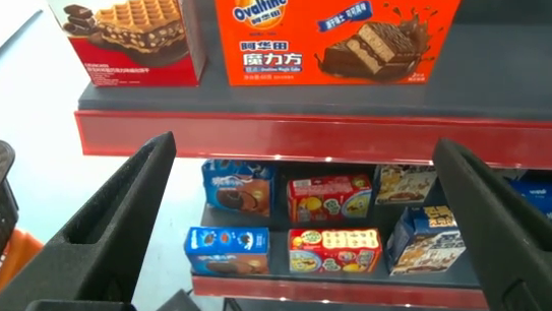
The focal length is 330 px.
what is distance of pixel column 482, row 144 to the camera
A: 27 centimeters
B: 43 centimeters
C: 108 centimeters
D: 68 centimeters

A

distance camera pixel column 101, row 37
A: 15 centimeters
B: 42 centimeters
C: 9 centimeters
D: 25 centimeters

D

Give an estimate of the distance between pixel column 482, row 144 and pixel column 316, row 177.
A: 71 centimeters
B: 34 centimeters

B

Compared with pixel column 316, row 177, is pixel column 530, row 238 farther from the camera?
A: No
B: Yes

A

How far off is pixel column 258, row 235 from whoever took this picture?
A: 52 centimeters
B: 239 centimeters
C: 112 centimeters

A

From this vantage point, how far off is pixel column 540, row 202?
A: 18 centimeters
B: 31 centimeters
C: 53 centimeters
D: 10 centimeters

C

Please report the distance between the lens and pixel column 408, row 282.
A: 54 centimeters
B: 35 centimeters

A

